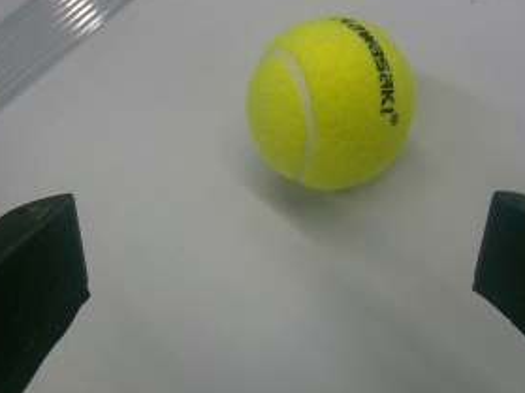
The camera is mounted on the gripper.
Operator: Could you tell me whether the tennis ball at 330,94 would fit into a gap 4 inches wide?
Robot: Yes
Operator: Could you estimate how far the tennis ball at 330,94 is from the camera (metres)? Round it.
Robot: Roughly 0.14 metres from the viewpoint.
